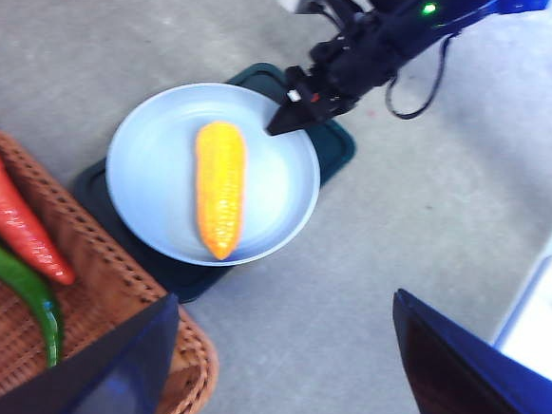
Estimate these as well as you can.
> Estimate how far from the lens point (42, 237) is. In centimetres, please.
35.5 centimetres.
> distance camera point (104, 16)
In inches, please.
20.0 inches.
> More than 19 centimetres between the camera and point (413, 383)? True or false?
False.
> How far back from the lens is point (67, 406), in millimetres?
73 millimetres.
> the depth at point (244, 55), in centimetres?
52.4 centimetres.
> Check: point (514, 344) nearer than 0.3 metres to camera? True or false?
False.
